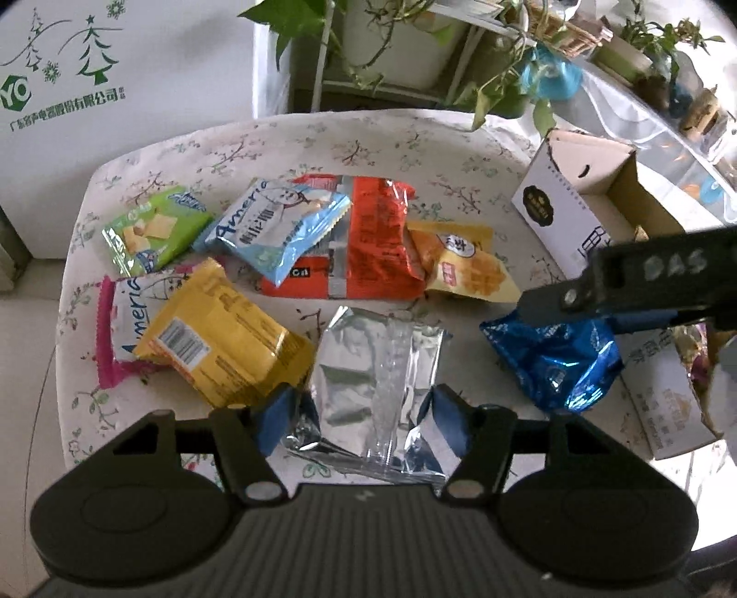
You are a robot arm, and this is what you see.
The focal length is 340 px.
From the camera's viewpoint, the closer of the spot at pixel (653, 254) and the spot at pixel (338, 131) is the spot at pixel (653, 254).
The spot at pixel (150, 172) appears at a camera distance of 25.3 cm.
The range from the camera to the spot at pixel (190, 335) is 14.9 cm.
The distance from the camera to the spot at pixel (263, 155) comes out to 28.3 cm.
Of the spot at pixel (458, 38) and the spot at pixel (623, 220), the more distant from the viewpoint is the spot at pixel (458, 38).
